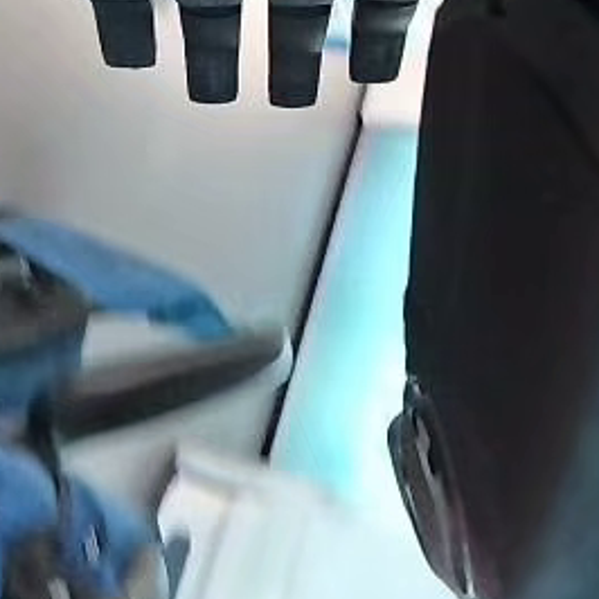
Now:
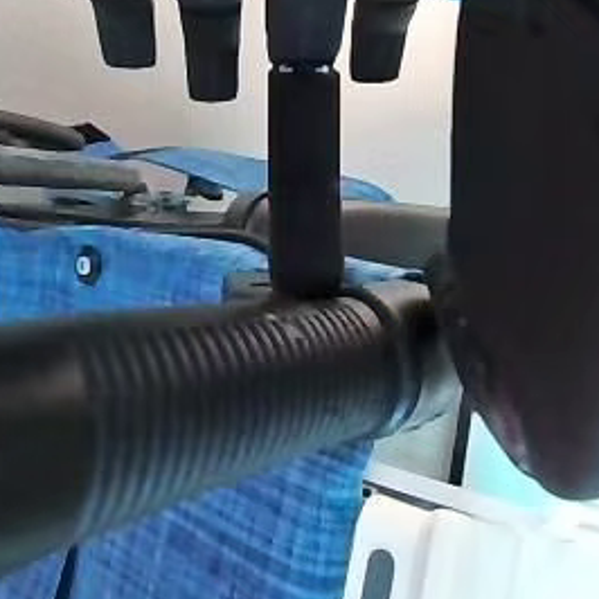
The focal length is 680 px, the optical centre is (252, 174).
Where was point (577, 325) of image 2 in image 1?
on the gripper
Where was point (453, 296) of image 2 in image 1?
on the gripper
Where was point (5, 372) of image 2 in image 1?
out of view
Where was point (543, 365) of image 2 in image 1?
on the gripper
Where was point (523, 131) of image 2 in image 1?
on the gripper
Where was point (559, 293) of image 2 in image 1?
on the gripper
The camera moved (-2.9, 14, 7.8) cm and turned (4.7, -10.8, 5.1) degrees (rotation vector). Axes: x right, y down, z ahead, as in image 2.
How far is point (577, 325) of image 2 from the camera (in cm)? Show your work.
In image 1: it moves with the camera, so can't triangulate
Depth ≈ 6.8 cm
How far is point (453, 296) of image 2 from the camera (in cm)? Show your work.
In image 1: it moves with the camera, so can't triangulate
Depth ≈ 8.9 cm
